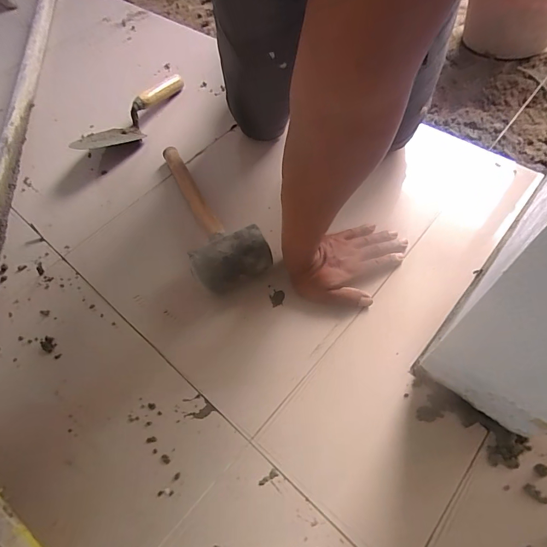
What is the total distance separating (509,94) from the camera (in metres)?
0.73

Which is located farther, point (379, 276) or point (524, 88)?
point (524, 88)

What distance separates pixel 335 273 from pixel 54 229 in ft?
1.52

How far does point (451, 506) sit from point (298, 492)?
15.4 cm

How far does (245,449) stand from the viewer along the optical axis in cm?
41.0

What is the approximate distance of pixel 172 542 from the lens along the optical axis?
0.37 meters

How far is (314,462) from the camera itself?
40.1cm

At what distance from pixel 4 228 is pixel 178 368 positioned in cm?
40.1

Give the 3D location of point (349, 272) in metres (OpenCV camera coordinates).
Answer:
(0.102, -0.001, 0.487)

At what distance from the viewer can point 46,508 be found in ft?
1.28

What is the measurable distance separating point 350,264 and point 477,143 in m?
0.35

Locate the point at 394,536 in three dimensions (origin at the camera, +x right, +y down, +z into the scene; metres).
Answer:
(0.120, 0.260, 0.360)

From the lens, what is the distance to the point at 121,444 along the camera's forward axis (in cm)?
42.0

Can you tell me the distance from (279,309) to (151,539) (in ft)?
0.94

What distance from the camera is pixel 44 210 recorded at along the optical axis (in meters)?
0.62

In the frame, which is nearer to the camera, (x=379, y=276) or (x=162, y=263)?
(x=379, y=276)

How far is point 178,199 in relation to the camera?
61.1cm

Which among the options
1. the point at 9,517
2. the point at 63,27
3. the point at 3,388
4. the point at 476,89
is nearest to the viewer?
the point at 9,517

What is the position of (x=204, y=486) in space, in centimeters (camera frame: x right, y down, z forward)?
(-7.5, 22.9, 39.2)

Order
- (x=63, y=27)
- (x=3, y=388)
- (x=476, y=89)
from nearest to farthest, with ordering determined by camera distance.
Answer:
(x=3, y=388)
(x=476, y=89)
(x=63, y=27)

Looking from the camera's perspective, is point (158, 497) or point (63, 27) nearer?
point (158, 497)

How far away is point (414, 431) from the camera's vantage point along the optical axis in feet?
1.33

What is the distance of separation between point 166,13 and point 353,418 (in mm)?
1165
